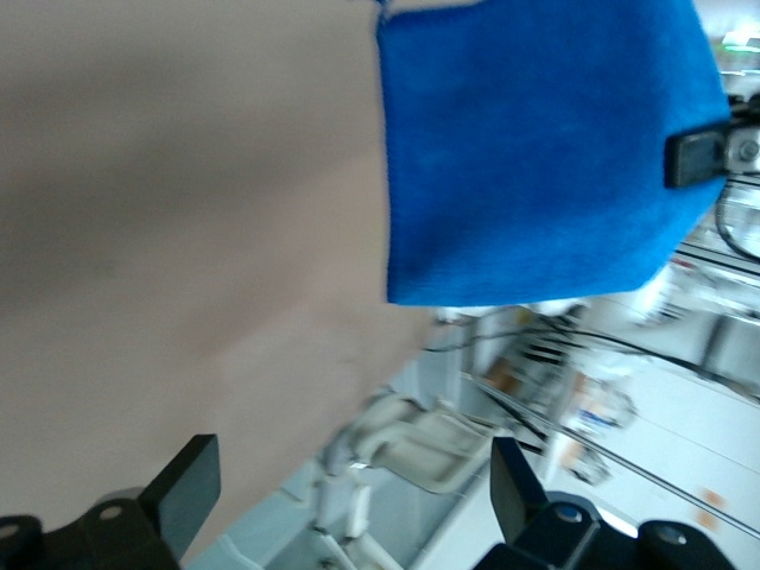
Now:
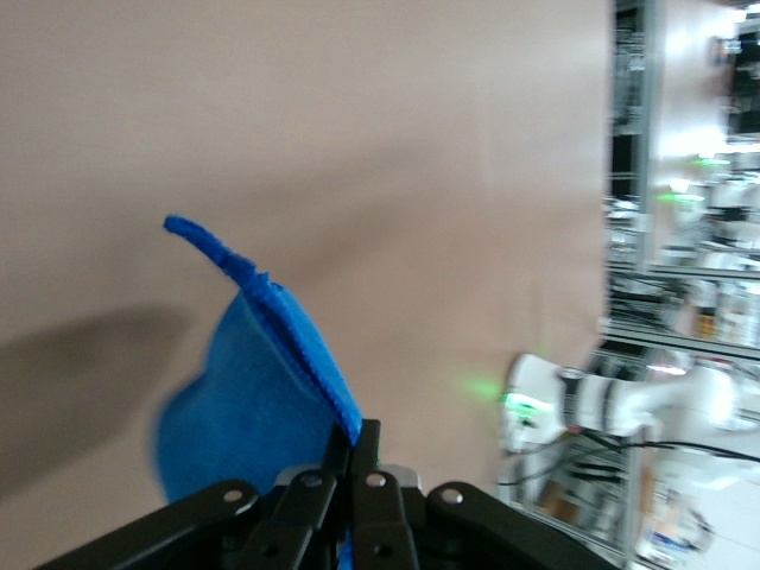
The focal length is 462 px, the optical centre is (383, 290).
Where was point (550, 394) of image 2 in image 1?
hidden
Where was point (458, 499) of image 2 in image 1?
on the gripper
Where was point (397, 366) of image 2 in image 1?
[308, 214]
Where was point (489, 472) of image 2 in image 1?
[417, 336]
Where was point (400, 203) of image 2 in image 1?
[321, 16]
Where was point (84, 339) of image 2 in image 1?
out of view
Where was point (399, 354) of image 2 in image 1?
[312, 201]
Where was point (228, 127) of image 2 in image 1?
out of view
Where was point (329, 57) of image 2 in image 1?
out of view
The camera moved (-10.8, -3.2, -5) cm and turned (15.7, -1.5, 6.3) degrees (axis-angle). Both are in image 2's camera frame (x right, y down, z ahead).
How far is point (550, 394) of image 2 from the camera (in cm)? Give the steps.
Same point in image 1: hidden, so can't triangulate
Depth ≈ 97.7 cm
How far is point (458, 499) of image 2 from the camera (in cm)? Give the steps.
Same point in image 1: it moves with the camera, so can't triangulate
Depth ≈ 10.8 cm
